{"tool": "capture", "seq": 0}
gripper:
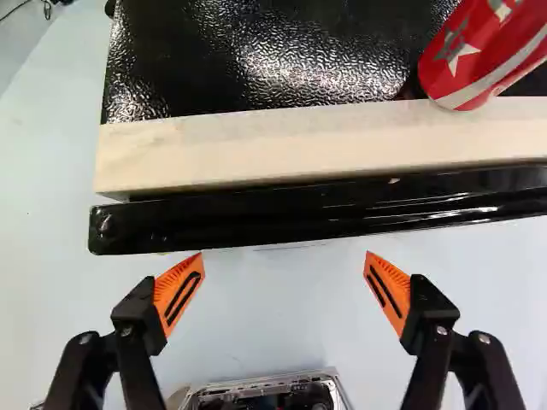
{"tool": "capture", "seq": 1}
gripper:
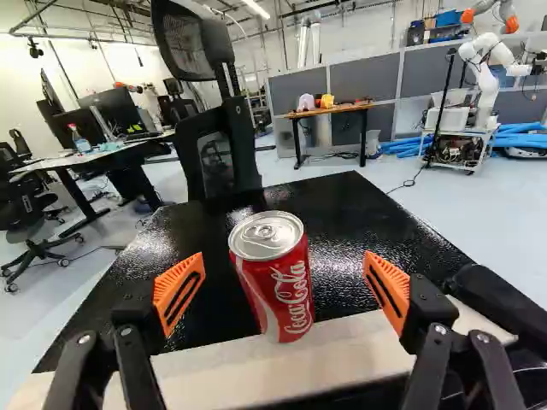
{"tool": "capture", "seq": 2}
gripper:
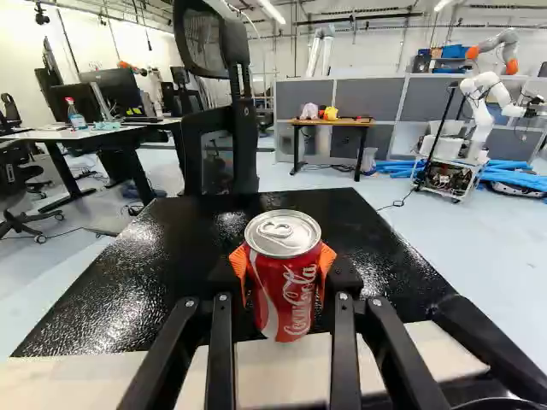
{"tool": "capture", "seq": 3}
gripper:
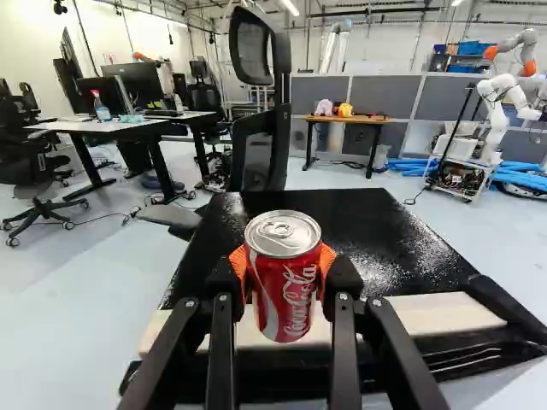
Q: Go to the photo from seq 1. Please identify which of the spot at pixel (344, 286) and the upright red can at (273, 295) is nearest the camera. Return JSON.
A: {"value": "upright red can at (273, 295)"}
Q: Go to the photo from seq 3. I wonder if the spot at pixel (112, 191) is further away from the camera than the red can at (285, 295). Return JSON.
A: {"value": true}
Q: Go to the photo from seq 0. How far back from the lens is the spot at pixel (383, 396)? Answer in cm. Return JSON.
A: {"value_cm": 80.8}
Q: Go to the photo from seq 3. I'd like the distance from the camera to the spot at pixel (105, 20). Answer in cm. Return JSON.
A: {"value_cm": 483.8}
